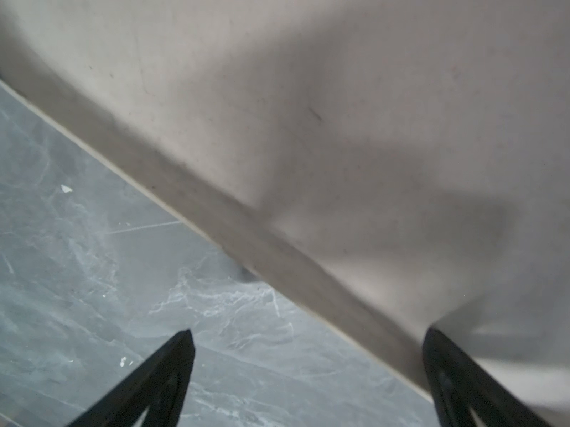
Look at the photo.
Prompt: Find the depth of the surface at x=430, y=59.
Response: I'd say 2.4 in.

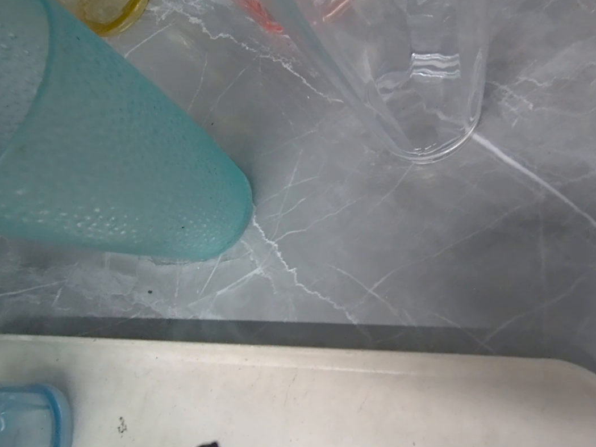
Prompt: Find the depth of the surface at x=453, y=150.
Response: I'd say 7.4 in.

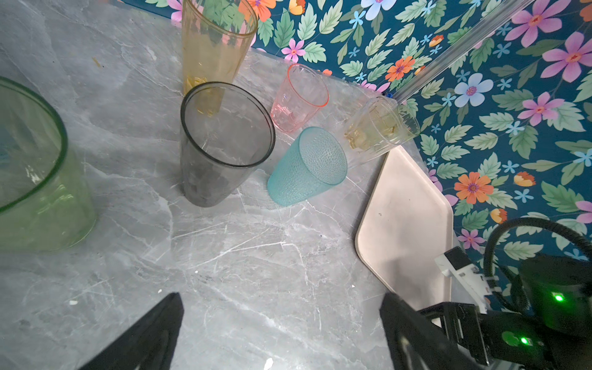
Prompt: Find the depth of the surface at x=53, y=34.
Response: I'd say 10.6 in.

